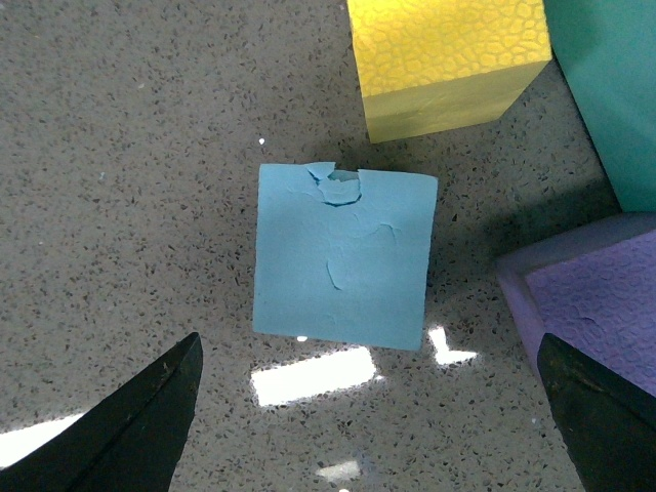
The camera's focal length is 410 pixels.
Input: Which lies at the greater depth: pixel (x=436, y=30) or pixel (x=179, y=154)? Answer in a sentence.
Output: Pixel (x=179, y=154) sits farther back.
Input: please estimate depth for pixel (x=404, y=158)
Answer in a sentence.
Output: I'd say 7.2 inches.
Input: From the camera's point of view, which is nearer: pixel (x=274, y=271) or pixel (x=439, y=168)? Answer in a sentence.
Output: I'd say pixel (x=274, y=271).
Input: Next, the distance between pixel (x=439, y=168) and pixel (x=179, y=154). Tell me briefly.
Output: About 4.8 inches.
Input: Does pixel (x=447, y=285) sit beyond the 12 inches mark from the camera? (Y/N)
Output: N
Input: Depth to pixel (x=287, y=454), please. Tell me briefly.
Output: About 7.6 inches from the camera.
Input: How far from pixel (x=436, y=30) is pixel (x=287, y=454)? Tell me briefly.
Output: About 7.3 inches.
Input: Length of the straight line joining pixel (x=274, y=271) and pixel (x=404, y=158)? Tell me briefly.
Output: Around 3.4 inches.
